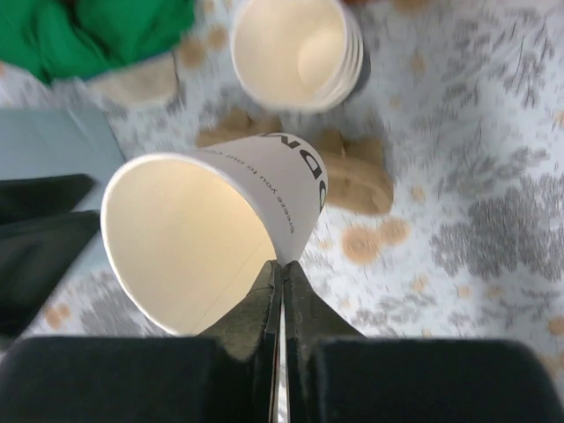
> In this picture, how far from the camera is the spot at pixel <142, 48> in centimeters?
About 42.3 cm.
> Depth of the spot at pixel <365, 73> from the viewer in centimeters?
40.3 cm or so.
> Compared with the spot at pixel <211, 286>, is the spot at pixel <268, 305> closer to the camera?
Yes.
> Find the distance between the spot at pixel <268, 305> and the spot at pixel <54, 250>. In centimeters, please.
Straight line: 16.5 cm.
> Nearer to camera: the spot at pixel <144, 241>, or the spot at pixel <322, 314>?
The closer one is the spot at pixel <322, 314>.
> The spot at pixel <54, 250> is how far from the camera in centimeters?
The camera is 20.7 cm from the spot at pixel <54, 250>.
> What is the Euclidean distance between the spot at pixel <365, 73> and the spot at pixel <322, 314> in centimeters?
Around 36.7 cm.
